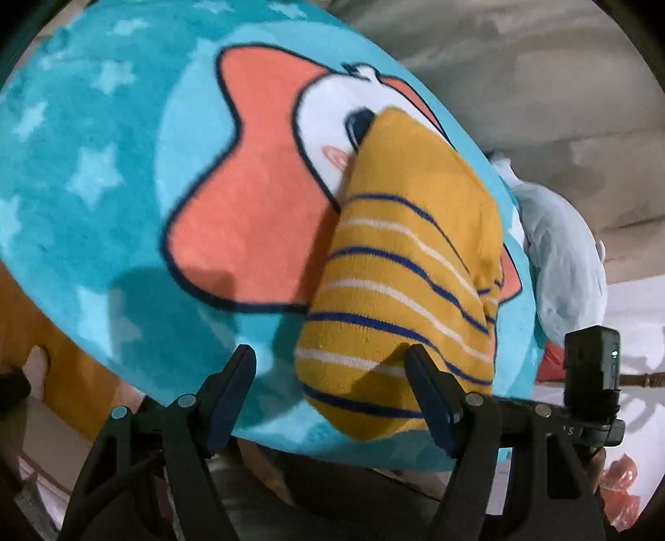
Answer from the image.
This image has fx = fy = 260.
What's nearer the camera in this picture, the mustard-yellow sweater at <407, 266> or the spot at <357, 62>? the mustard-yellow sweater at <407, 266>
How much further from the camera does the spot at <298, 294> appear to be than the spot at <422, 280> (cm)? 3.4 centimetres
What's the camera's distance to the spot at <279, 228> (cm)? 18.6 centimetres
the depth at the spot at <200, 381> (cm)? 14.7 centimetres
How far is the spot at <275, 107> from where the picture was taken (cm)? 18.9 centimetres
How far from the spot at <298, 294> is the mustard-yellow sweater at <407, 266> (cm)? 8.2 centimetres
